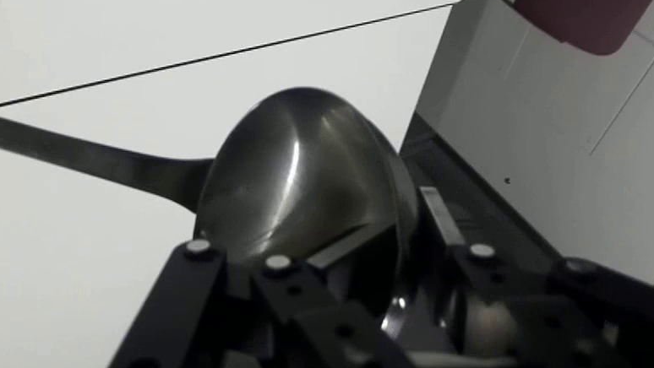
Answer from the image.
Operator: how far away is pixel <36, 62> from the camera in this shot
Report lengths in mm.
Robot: ~587 mm
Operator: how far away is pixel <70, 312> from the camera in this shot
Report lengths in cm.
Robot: ~93.3 cm
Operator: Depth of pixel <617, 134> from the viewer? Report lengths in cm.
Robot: ~166.7 cm
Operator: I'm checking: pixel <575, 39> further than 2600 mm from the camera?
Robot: no
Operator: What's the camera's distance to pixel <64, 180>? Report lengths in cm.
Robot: ~72.3 cm
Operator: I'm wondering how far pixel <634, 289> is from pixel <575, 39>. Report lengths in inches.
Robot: ~54.0 in
